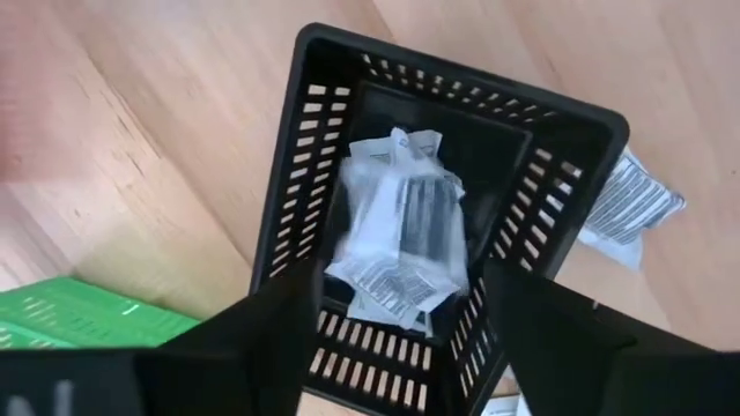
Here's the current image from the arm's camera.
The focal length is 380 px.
The distance from the fingertips to the black basket at 434,220 is 6.7 centimetres.
